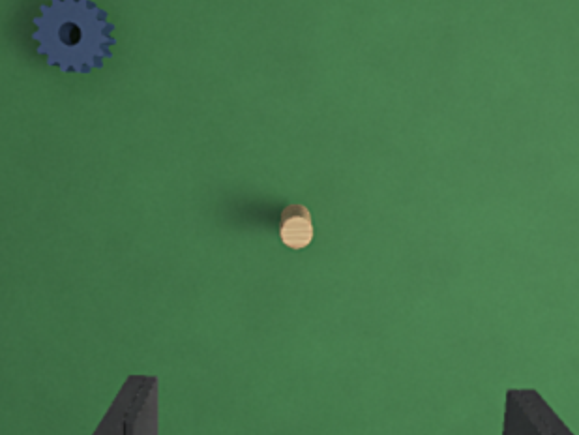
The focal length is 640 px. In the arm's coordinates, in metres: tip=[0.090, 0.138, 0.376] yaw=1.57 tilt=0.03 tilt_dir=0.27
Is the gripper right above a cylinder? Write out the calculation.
Cylinder: at (295, 225)
Where the gripper would land: (302, 191)
Offset right in the picture ≈ -0.004 m
Offset up in the picture ≈ -0.014 m
Picture right, in the arm's axes = (cos(yaw), sin(yaw)) = (cos(1.57), sin(1.57)) = (0.001, 1.000)
Picture up, in the arm's axes = (-sin(yaw), cos(yaw)) = (-1.000, 0.001)
Move = offset right × picture right + offset up × picture up = -0.004 × (0.001, 1.000) + (-0.014) × (-1.000, 0.001) = (0.014, -0.004) m
New position = tip + move = (0.090, 0.138) + (0.014, -0.004) = (0.104, 0.134) m
Length of the move = √(0.014² + (-0.004)²) = 0.015 m
Lined up (within 0.02 m)? 0.015 < 0.02, so yes
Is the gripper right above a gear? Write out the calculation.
Gear: at (62, 27)
Where the gripper would land: (302, 191)
Offset right in the picture ≈ -0.148 m
Offset up in the picture ≈ 0.098 m
Picture right, in the arm's axes = (cos(yaw), sin(yaw)) = (cos(1.57), sin(1.57)) = (0.001, 1.000)
Picture up, in the arm's axes = (-sin(yaw), cos(yaw)) = (-1.000, 0.001)
Move = offset right × picture right + offset up × picture up = -0.148 × (0.001, 1.000) + 0.098 × (-1.000, 0.001) = (-0.098, -0.148) m
New position = tip + move = (0.090, 0.138) + (-0.098, -0.148) = (-0.008, -0.010) m
Length of the move = √((-0.098)² + (-0.148)²) = 0.178 m
Lined up (within 0.02 m)? 0.178 ≥ 0.02, so no
